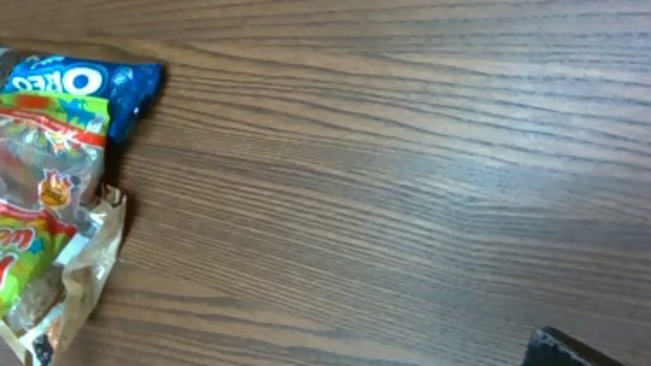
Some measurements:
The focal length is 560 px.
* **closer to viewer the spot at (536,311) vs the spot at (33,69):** The spot at (536,311).
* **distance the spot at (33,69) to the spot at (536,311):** 35.4 cm.
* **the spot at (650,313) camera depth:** 28.9 cm.
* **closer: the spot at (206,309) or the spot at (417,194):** The spot at (417,194).
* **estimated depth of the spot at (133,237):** 39.6 cm.
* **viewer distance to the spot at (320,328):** 34.7 cm.
